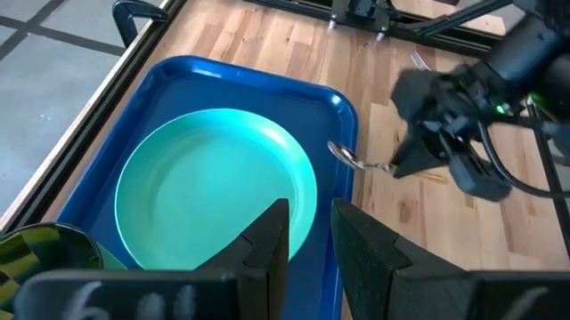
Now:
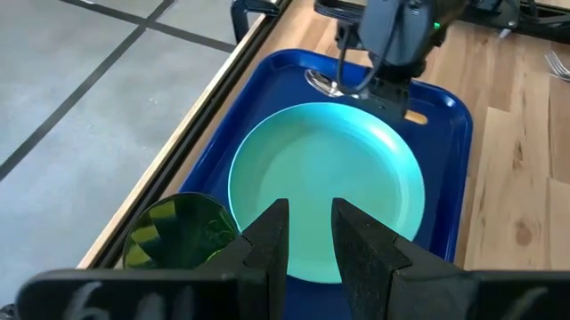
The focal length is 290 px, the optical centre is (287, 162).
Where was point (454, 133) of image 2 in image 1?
[343, 129]
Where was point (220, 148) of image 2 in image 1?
[107, 164]
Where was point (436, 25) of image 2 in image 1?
moved
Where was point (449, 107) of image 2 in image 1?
[337, 105]
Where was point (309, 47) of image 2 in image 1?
[203, 53]
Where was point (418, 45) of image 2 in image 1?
moved
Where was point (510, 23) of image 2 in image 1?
[383, 28]
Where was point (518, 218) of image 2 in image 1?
[400, 198]
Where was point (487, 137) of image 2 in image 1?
[371, 129]
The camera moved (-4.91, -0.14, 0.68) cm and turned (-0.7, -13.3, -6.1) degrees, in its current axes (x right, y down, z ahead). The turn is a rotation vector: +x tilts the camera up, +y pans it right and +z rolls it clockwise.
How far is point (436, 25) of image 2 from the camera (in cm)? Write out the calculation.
Match in image 1: it moved, so can't triangulate
Depth: about 23.2 cm
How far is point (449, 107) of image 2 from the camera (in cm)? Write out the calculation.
Match in image 1: (337, 105)
Lens distortion: small
Corrected for the turn = (337, 105) rotated by (0.7, 13.3, 6.1) degrees = (417, 107)
Shift in x = 417 - 449 = -32 px
Pixels from centre = 417 - 287 = 130 px
Depth = (focal length * move right - pixels from centre * move ahead) / shift = (290 * (-4.91) - 130 * 0.68) / (-32) = (-1423.9 - 88.4) / (-32) = -1512.3 / (-32) = 47.3 cm
